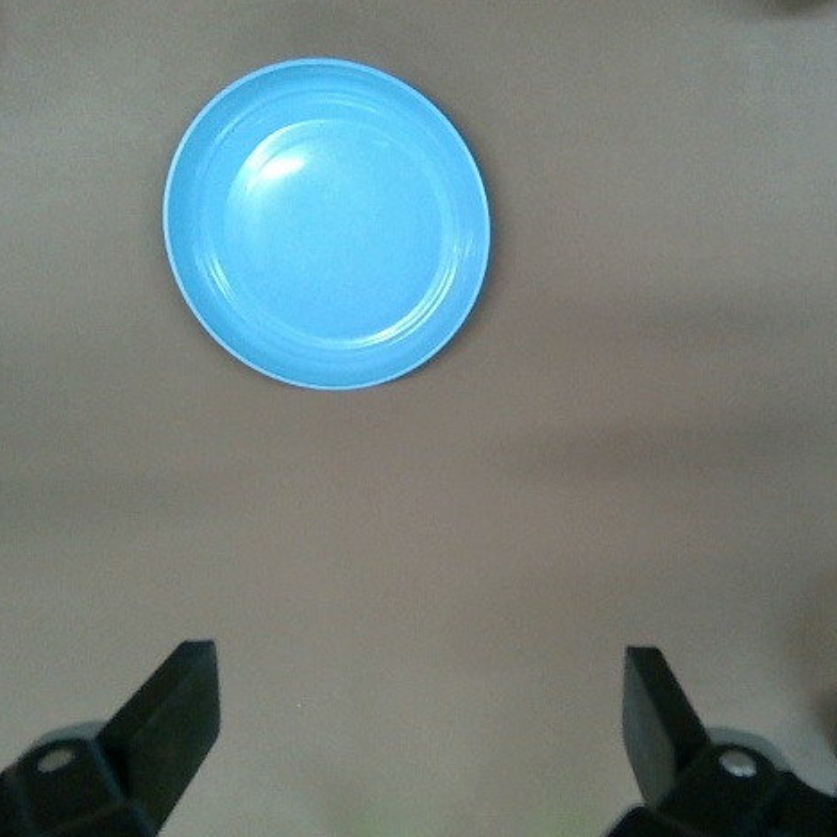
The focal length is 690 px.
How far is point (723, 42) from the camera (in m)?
0.429
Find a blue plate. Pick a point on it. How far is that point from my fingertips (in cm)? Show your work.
Where the fingertips would meet: at (427, 662), depth ≈ 16.4 cm
Blue plate: at (326, 224), depth ≈ 44.6 cm
Forward = object depth − fingertip depth = 44.6 − 16.4 = 28.2 cm
Right of the fingertips ≈ -8.4 cm
Down from the fingertips ≈ -18.0 cm
Straight-line distance = √(forward² + right² + down²) = √(28.2² + (-8.4)² + (-18.0)²) = 34.5 cm
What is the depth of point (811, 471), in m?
0.520
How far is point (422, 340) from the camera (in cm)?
45.9
